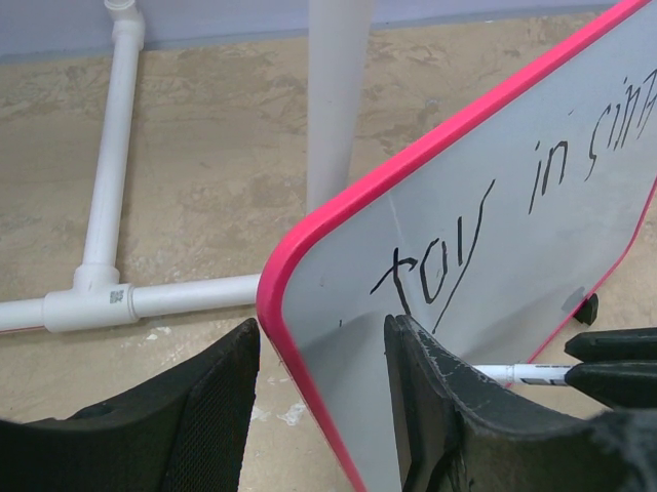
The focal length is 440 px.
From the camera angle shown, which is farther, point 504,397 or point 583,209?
point 583,209

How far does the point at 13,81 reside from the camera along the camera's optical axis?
51.8 cm

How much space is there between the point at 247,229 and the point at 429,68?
324 millimetres

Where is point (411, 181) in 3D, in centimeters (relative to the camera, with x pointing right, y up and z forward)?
(2.6, 2.0, 13.6)

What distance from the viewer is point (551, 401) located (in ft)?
1.205

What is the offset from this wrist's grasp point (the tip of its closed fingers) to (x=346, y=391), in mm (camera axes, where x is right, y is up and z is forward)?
(7, -32, 26)

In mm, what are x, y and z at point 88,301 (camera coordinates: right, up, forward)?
(-192, -45, 364)

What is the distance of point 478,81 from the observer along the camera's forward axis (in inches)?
21.83

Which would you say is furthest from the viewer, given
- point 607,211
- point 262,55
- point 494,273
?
point 262,55

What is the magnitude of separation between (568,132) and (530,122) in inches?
1.59

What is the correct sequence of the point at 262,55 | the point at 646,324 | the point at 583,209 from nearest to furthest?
the point at 583,209
the point at 646,324
the point at 262,55

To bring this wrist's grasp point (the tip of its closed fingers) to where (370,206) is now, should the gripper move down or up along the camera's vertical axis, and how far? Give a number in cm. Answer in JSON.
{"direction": "up", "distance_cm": 3.7}

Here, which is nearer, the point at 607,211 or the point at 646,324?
the point at 607,211

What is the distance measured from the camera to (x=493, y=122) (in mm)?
150

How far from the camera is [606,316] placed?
16.02 inches

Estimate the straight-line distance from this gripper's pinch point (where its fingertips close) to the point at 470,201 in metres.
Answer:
0.071

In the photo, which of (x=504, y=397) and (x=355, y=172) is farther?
(x=355, y=172)

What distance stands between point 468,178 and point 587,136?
98 mm

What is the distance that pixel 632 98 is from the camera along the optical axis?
227 millimetres

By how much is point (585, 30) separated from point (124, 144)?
1.399 ft

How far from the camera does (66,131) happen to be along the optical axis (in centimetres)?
48.5

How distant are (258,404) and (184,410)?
0.978 ft

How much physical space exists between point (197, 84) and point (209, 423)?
0.509 m

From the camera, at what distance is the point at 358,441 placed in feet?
0.673

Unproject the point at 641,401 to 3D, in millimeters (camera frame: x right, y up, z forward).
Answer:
(129, -64, 172)

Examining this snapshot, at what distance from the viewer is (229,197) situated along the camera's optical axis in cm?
45.2

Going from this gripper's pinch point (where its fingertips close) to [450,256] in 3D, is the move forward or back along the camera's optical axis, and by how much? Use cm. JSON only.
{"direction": "forward", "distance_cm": 2.9}
